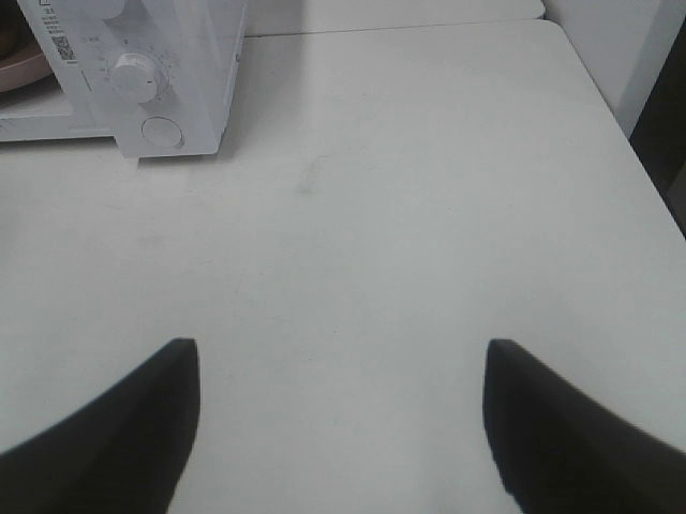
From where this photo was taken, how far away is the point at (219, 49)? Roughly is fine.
537 millimeters.
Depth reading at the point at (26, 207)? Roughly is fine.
509 millimeters.
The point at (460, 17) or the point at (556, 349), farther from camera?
The point at (460, 17).
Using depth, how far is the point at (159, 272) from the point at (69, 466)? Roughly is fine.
400 millimeters.
